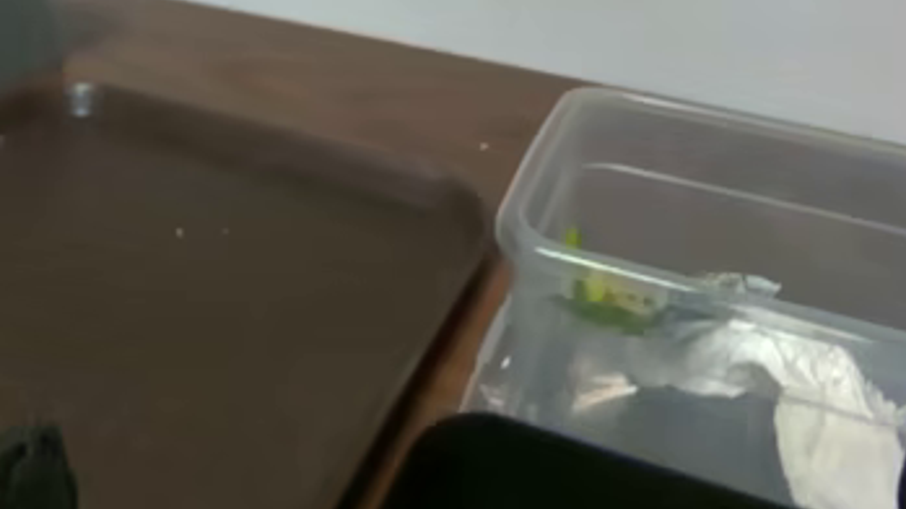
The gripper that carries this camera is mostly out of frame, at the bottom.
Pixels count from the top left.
**Question:** Which way should I jog the tool to line it up with the black tray located at (504, 484), left or right?
A: left
B: right
**Answer:** B

**Question:** What is the depth value of the black tray located at (504, 484)?
A: 27.8 centimetres
B: 84.8 centimetres
C: 15.9 centimetres
D: 48.5 centimetres
**Answer:** A

